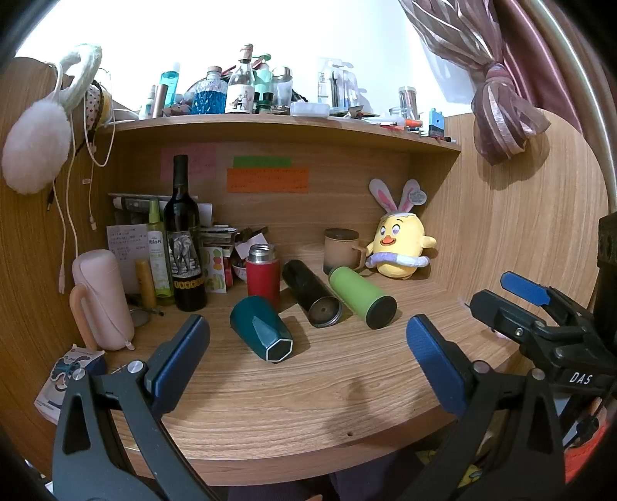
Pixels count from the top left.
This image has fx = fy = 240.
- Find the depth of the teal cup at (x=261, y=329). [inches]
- about 11.9 in
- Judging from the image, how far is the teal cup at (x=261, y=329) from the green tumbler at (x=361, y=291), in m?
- about 0.201 m
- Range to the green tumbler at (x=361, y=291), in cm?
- about 41.8 cm
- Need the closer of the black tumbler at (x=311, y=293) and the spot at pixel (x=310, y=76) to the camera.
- the black tumbler at (x=311, y=293)
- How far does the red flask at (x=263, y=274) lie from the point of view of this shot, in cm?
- about 40.1 cm
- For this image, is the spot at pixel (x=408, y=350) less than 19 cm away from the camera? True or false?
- false
